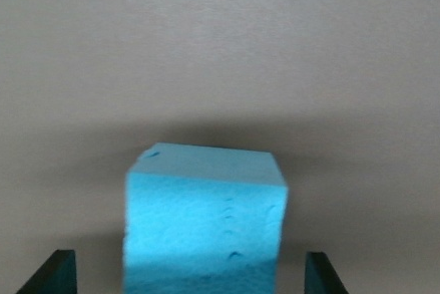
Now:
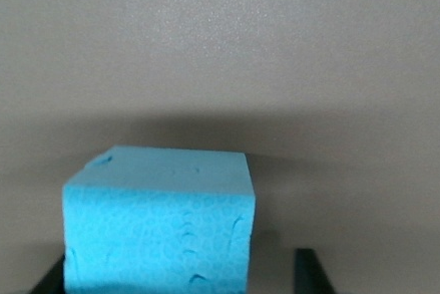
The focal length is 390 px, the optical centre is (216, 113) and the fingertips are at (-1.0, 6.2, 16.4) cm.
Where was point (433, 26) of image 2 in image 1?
[437, 34]
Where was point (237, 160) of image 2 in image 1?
[266, 157]
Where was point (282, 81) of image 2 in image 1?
[303, 86]
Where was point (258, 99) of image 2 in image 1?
[282, 103]
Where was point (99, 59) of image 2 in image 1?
[143, 71]
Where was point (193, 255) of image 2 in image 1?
[233, 235]
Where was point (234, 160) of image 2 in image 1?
[263, 157]
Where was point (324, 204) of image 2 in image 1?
[342, 195]
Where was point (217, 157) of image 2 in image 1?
[249, 154]
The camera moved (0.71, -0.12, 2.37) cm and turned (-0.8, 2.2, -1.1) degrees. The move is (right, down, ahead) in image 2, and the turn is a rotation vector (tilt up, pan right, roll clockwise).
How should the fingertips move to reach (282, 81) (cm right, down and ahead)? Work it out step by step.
Same point in image 1: (303, 86)
Lens distortion: small
Corrected for the turn = (303, 86) rotated by (0.8, -2.2, 1.1) degrees = (288, 82)
Parallax in x = 288 - 282 = 6 px, too small to triangulate
Depth by eye ~ 17.2 cm
Right of the camera = (x - centre x) * depth / focal length = (282 - 216) * 17.2 / 390 = 2.9 cm
Down from the camera = (y - centre y) * depth / focal length = (81 - 113) * 17.2 / 390 = -1.4 cm
From the fingertips = (right, down, depth) - fingertips = (2.9, -1.4, 17.2) - (-1.0, 6.2, 16.4) = (3.9, -7.6, 0.8) cm
If I closed now, would that point be between the fingertips? no
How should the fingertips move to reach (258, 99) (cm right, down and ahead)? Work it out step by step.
Same point in image 1: (282, 103)
Lens distortion: small
Corrected for the turn = (282, 103) rotated by (0.8, -2.2, 1.1) degrees = (267, 99)
Parallax in x = 267 - 258 = 9 px, too small to triangulate
Depth by eye ~ 17.3 cm
Right of the camera = (x - centre x) * depth / focal length = (258 - 216) * 17.3 / 390 = 1.9 cm
Down from the camera = (y - centre y) * depth / focal length = (99 - 113) * 17.3 / 390 = -0.6 cm
From the fingertips = (right, down, depth) - fingertips = (1.9, -0.6, 17.3) - (-1.0, 6.2, 16.4) = (2.9, -6.8, 0.9) cm
If I closed now, would that point be between the fingertips? no
